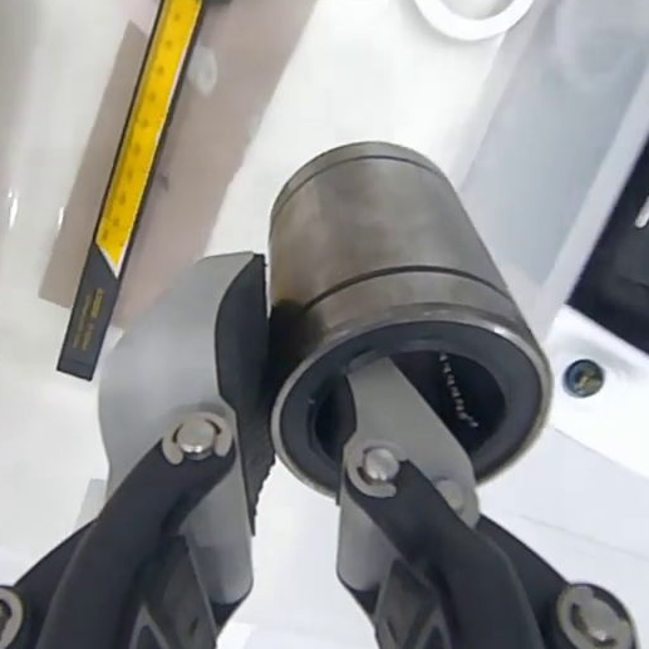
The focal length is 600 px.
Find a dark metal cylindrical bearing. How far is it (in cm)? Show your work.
Pixel: (379, 259)
Edges: (272, 319), (521, 316)
Size in the image = sqrt((521 - 272)**2 + (319 - 316)**2) = 249 px
Real size ~ 4.9 cm
Distance from the camera = focal length * real size / size in the image = 600 * 4.9 / 249 = 11.8 cm
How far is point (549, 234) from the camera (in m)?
0.175
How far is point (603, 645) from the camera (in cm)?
7.1
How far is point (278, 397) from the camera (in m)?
0.114
